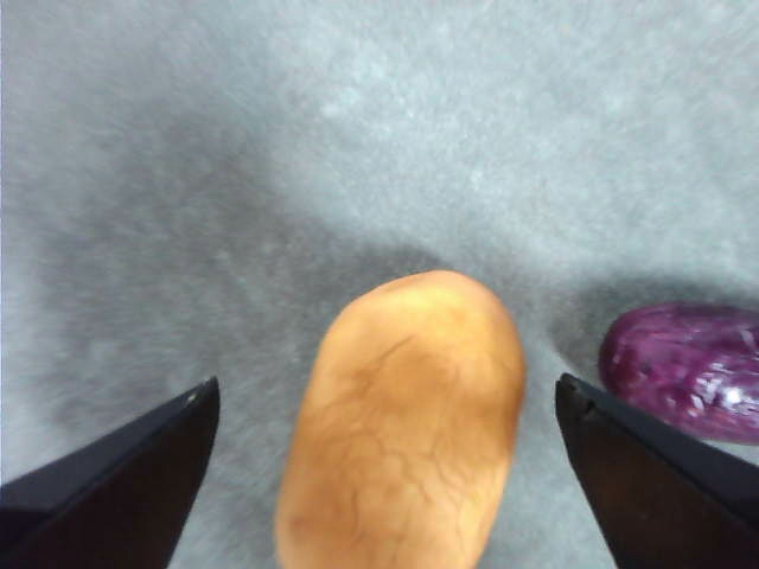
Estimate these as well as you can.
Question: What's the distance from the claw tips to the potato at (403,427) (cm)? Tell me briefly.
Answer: Around 1.1 centimetres, I'd say.

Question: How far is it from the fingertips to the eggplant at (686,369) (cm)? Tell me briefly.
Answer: My estimate: 8.0 centimetres.

